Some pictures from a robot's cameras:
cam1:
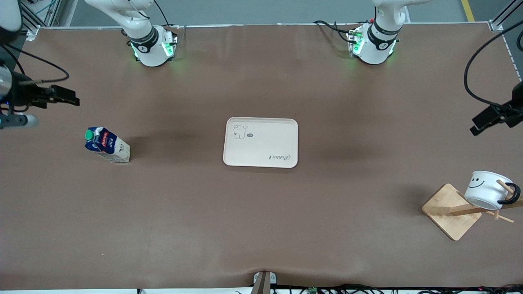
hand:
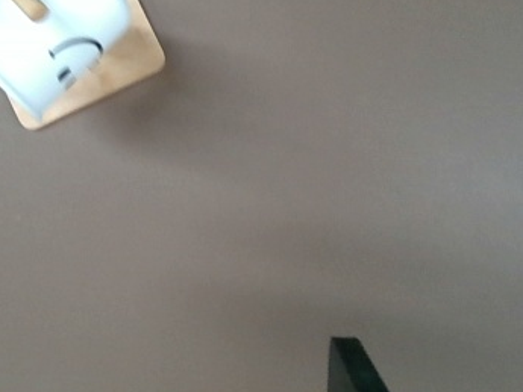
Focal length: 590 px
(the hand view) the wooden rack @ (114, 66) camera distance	57.3 centimetres.
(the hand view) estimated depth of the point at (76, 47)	31.5 centimetres.
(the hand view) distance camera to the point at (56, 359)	59.6 centimetres.
